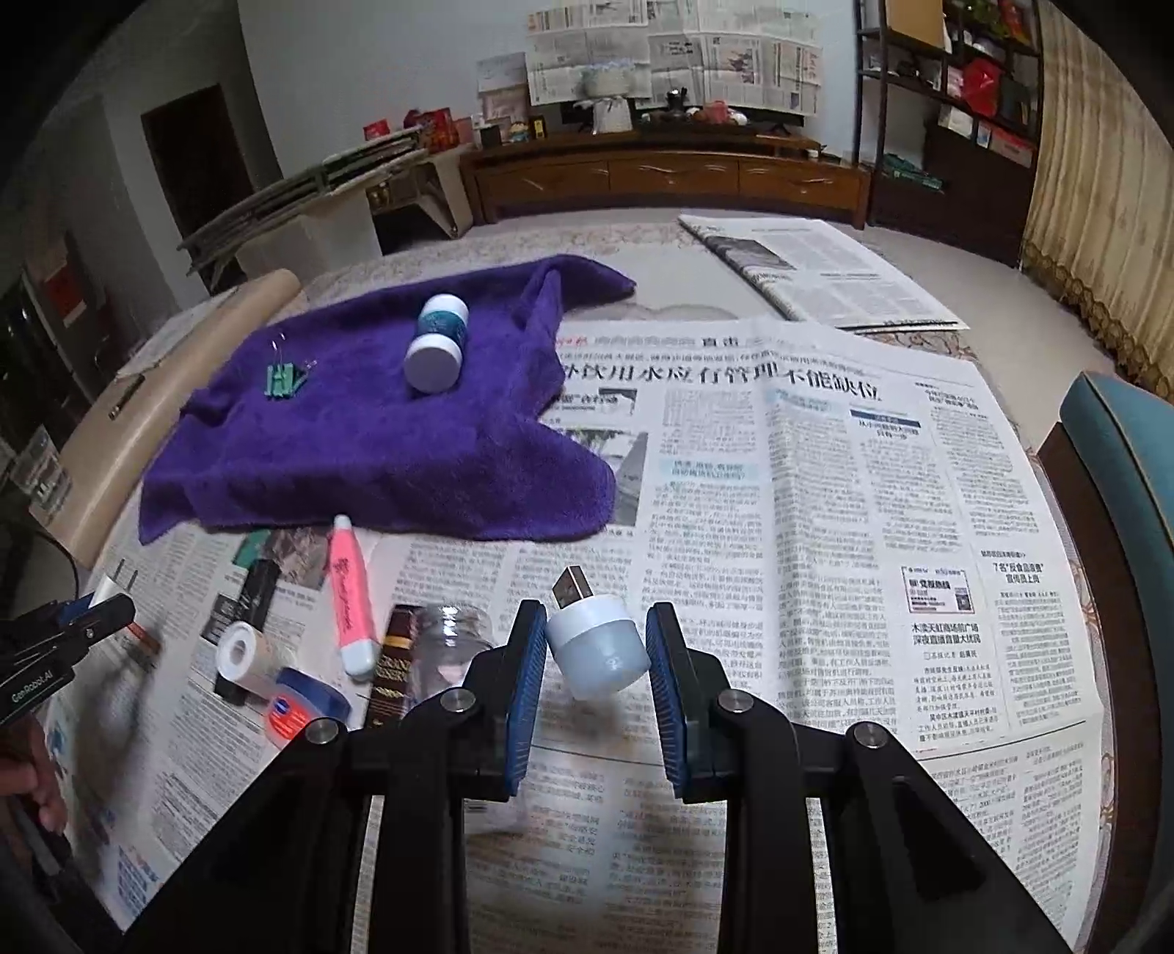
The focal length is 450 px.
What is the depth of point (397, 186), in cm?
160.5
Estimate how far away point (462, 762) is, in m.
0.062
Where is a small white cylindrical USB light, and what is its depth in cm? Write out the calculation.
Pixel: (593, 637)
Edge pixels: (551, 649), (627, 612)
Span in the image = √((627 − 551)² + (649 − 612)²) = 85 px
Actual span ≈ 2.1 cm
Depth = focal length × actual span ÷ span in the image = 450 × 2.1 ÷ 85 = 11.1 cm
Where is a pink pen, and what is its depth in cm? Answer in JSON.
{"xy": [348, 574], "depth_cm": 18.2}
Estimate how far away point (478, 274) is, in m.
0.312
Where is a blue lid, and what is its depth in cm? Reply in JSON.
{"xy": [323, 697], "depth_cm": 14.2}
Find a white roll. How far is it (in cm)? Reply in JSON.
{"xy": [250, 660], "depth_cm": 13.9}
